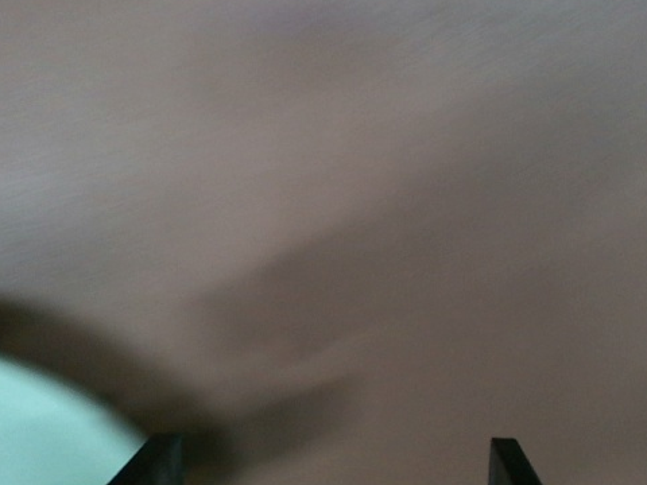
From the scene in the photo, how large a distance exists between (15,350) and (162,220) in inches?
2.79

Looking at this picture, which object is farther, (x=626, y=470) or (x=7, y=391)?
(x=626, y=470)

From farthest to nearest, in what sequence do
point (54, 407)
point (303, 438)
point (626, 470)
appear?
point (626, 470) > point (303, 438) > point (54, 407)

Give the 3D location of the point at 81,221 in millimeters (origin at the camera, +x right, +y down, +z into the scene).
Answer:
(-83, -7, 187)

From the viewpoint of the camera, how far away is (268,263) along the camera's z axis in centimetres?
19.8

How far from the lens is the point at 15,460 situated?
0.199 metres

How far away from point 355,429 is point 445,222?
9.5cm

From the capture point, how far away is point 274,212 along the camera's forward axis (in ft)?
0.637

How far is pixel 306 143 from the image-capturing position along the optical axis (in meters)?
0.190

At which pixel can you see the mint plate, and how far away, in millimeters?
(15, 449), 198 millimeters

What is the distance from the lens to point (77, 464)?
0.201 m

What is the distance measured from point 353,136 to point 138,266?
0.296 feet

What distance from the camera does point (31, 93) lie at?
177 millimetres

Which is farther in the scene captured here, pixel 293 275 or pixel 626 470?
pixel 626 470

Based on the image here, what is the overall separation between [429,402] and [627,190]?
122 millimetres

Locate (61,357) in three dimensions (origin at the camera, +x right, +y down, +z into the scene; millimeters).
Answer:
(-95, 42, 196)

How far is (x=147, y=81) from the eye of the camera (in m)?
0.180

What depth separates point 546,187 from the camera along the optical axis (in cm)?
20.4
